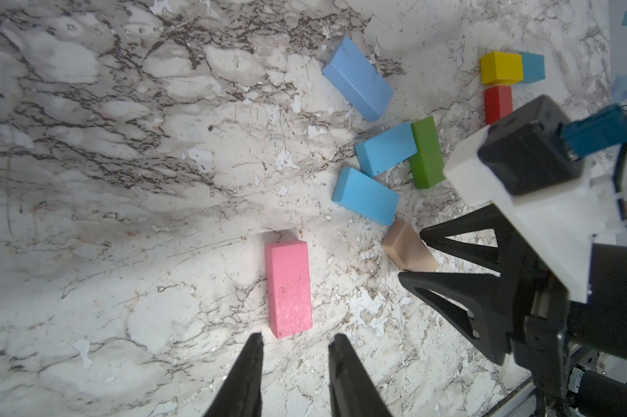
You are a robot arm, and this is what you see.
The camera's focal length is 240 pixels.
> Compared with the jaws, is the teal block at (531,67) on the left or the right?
right
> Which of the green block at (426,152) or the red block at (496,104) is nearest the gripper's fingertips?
green block
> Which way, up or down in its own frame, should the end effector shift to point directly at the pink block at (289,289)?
down
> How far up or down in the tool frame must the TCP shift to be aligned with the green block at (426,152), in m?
up: 0.026
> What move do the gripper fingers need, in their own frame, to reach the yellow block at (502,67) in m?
right: 0.241, then up: 0.095, then forward: 0.258
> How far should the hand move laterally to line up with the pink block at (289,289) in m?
left: 0.004
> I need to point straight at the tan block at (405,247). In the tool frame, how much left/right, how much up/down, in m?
right: 0.100, then down: 0.044
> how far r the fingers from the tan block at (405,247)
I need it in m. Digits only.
0.161
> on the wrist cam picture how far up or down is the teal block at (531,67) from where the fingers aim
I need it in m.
up: 0.095
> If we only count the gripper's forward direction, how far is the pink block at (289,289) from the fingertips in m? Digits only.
0.066
